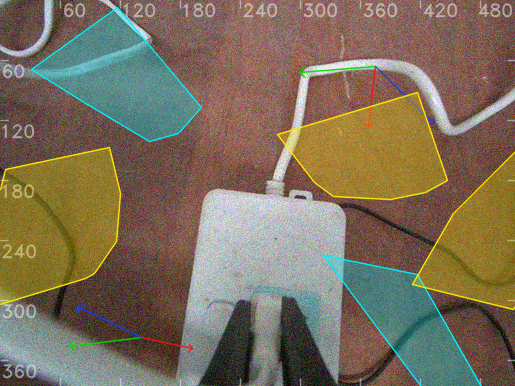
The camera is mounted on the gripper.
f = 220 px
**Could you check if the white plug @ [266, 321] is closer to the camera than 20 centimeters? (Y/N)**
Y.

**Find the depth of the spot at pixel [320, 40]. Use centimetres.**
16.4 centimeters.

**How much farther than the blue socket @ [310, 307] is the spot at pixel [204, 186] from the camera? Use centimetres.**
4.7 centimeters.

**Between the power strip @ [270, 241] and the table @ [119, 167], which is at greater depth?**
The table.

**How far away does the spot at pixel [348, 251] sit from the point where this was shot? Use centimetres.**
14.0 centimeters.

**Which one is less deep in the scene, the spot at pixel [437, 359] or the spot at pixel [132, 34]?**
The spot at pixel [437, 359].

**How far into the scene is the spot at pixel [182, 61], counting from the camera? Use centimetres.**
16.4 centimeters.

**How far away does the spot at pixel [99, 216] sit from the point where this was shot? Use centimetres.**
14.8 centimeters.

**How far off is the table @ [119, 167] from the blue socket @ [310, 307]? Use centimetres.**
14.5 centimeters.

